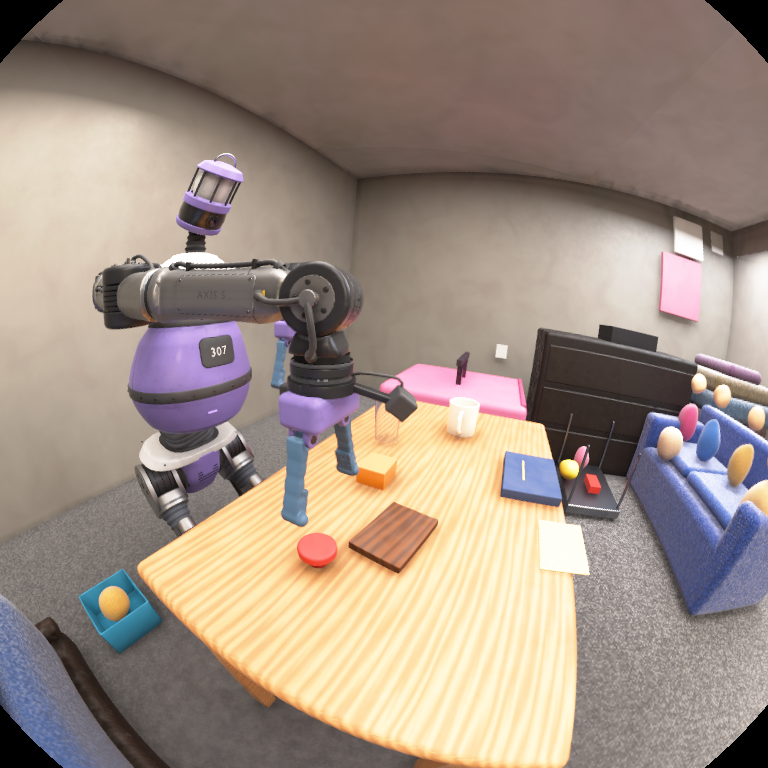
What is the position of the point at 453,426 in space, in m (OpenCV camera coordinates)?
(0.194, 0.119, 0.823)

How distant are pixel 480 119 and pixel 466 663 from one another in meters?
2.89

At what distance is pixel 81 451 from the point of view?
106.4cm

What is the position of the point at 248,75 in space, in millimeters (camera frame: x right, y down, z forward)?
(-905, -2060, 1097)

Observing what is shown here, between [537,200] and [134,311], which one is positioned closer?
[134,311]

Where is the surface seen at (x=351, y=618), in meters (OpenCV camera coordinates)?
(-0.039, 0.284, 0.287)

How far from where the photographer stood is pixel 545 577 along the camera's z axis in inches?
13.37

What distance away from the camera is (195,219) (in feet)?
1.99

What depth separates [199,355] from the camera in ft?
2.21

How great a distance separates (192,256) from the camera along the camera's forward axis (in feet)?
2.10

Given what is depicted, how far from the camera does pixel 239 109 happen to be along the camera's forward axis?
1.45 meters

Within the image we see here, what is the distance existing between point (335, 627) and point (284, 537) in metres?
0.18

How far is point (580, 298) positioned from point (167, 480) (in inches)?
139.35

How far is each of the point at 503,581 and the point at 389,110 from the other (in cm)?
279.6

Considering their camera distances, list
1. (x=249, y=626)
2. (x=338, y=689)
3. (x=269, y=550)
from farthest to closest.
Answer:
1. (x=269, y=550)
2. (x=249, y=626)
3. (x=338, y=689)

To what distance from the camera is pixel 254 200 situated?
195.8 cm

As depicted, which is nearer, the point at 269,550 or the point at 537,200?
the point at 269,550

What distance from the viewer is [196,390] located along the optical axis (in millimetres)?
670

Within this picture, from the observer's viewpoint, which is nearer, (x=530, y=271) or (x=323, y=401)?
(x=323, y=401)

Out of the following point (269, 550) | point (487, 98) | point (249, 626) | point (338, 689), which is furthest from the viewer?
point (487, 98)

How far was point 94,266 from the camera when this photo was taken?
100.1 cm

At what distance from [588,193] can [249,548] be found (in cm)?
382.9

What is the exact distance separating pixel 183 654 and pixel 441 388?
1.69 m
